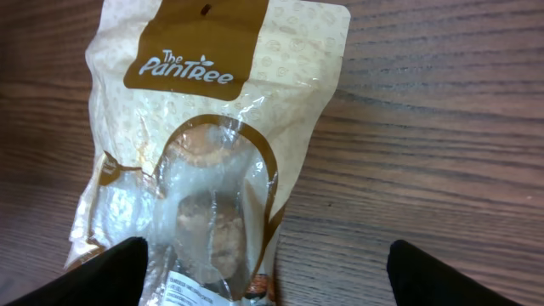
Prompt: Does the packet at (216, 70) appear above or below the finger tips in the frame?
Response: above

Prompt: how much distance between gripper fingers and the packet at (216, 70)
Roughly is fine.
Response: about 10 cm

